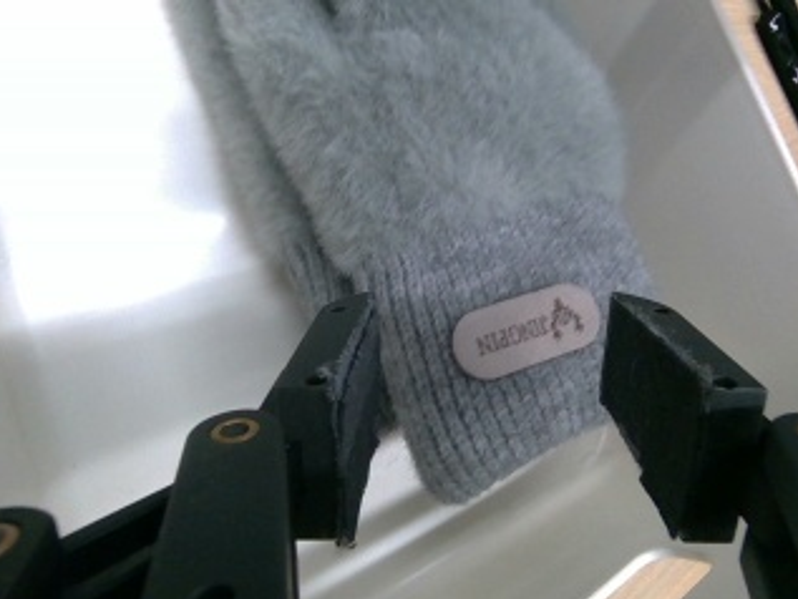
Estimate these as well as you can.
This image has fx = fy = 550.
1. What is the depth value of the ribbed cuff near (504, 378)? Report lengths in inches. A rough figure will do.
6
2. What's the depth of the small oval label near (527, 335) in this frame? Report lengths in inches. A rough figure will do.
6
